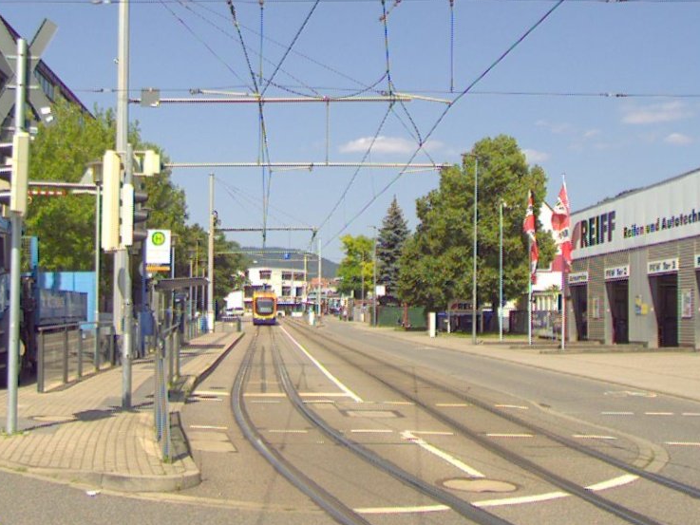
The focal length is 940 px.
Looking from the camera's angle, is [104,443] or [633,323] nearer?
[104,443]

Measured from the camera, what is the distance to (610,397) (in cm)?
1754

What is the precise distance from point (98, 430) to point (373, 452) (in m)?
2.99

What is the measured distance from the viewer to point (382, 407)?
14.1 m

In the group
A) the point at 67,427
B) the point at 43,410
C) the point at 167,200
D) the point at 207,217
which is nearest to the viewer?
the point at 67,427

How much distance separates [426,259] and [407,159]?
126ft

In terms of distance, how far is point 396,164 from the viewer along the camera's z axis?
75.9 ft

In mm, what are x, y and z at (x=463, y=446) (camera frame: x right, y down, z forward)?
(1203, 1923, 10332)

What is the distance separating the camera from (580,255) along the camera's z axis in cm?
4973

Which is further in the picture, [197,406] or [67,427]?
[197,406]

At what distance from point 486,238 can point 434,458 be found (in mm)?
50097

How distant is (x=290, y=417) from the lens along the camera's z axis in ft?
41.5

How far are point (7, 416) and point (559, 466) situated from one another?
5.92 meters

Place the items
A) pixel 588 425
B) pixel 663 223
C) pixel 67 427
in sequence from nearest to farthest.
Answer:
pixel 67 427, pixel 588 425, pixel 663 223

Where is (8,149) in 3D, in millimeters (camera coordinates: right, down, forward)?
(-3742, -1191, 9880)

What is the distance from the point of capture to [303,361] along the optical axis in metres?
24.9

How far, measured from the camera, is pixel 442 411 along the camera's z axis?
45.9ft

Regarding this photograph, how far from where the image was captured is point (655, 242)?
134 feet

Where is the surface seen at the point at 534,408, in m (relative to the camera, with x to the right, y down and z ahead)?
(2.79, 2.16, 14.77)

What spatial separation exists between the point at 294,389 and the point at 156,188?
38.5 metres

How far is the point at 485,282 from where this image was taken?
58.9m

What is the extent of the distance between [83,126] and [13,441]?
107 ft

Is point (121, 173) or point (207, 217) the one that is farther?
point (207, 217)
